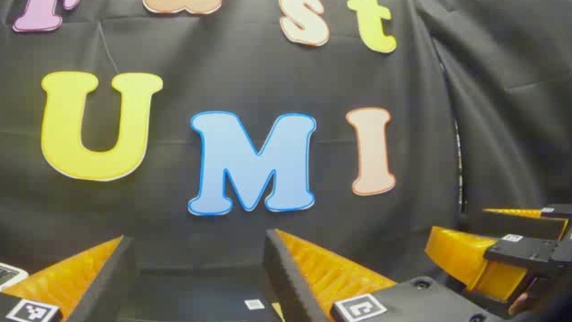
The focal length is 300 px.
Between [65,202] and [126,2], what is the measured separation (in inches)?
28.47

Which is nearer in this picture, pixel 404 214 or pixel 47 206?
pixel 47 206

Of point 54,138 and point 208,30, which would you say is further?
point 208,30

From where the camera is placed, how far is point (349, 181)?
2.926 ft

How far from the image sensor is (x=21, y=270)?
0.440 m

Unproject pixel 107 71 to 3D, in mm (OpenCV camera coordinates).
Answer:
(-485, -275, 646)

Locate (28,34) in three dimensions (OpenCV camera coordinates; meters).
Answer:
(-0.755, -0.413, 0.527)

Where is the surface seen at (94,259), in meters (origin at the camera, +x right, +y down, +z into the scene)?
(-0.082, 0.057, 0.106)

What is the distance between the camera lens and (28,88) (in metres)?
0.540

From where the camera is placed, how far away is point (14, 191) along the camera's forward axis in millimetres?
522

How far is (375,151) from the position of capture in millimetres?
920

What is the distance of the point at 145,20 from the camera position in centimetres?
68.8

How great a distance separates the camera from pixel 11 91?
0.513 metres

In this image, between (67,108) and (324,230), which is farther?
(324,230)

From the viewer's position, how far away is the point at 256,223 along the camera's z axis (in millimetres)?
791

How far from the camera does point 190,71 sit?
0.737 m

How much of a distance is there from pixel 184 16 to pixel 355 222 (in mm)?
904

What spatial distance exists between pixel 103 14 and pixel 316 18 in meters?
0.714

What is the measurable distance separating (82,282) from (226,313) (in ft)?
1.531

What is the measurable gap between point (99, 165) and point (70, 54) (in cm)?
38.6

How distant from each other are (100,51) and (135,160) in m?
0.382
